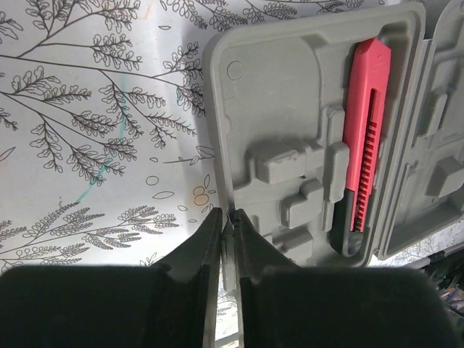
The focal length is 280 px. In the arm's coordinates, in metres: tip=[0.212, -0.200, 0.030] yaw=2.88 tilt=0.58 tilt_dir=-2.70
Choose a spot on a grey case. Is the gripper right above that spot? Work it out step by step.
Grey case: pixel (276, 76)
Going straight down, the gripper lands at: (210, 193)
Offset right in the image ≈ 0.037 m
Offset up in the image ≈ 0.064 m
Image right, in the arm's axes = (cos(yaw), sin(yaw)) = (cos(2.88), sin(2.88)) = (-0.966, 0.259)
Image up, in the arm's axes = (-sin(yaw), cos(yaw)) = (-0.259, -0.966)
Move = offset right × image right + offset up × image up = 0.037 × (-0.966, 0.259) + 0.064 × (-0.259, -0.966) = (-0.052, -0.052) m
Target = tip + move = (0.212, -0.200) + (-0.052, -0.052) = (0.160, -0.252) m
Length of the move = √((-0.052)² + (-0.052)²) = 0.074 m
Lined up (within 0.02 m)? 0.074 ≥ 0.02, so no
